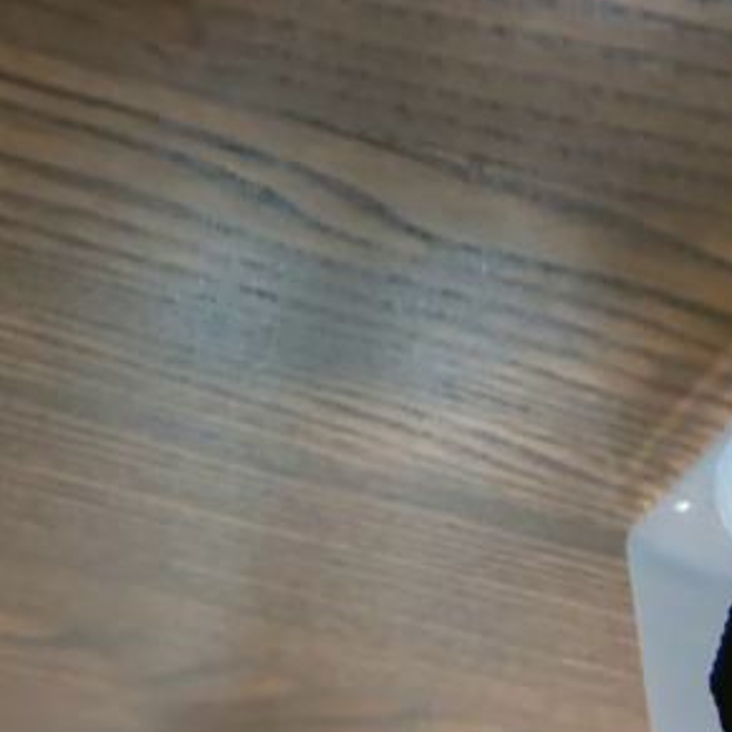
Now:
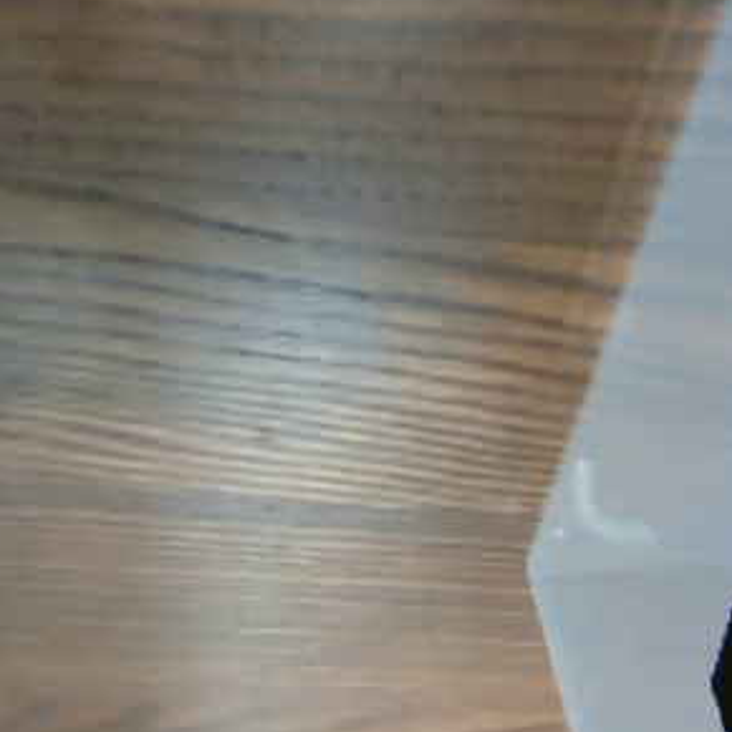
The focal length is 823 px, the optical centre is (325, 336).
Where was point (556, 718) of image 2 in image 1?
out of view
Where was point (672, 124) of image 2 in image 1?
out of view
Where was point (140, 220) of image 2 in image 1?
[640, 246]
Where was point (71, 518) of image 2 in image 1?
[440, 521]
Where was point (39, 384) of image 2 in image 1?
[468, 389]
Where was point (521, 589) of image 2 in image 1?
out of view
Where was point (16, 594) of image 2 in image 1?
[354, 582]
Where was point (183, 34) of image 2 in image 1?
out of view
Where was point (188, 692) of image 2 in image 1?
[472, 707]
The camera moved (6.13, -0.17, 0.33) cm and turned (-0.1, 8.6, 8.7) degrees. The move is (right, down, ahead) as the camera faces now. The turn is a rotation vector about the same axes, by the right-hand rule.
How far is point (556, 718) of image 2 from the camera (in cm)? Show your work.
Same point in image 1: out of view, so can't triangulate
Estimated depth ≈ 26.5 cm
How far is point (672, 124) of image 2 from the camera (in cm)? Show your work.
Same point in image 1: out of view, so can't triangulate
Estimated depth ≈ 14.1 cm
